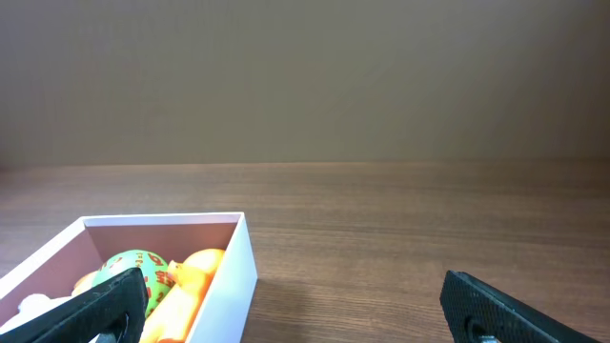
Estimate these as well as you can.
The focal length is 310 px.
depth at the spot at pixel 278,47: 56.1cm.
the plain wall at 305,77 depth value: 57.8cm.
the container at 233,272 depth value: 27.7cm.
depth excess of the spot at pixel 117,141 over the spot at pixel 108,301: 64.2cm.
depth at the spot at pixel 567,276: 32.1cm.
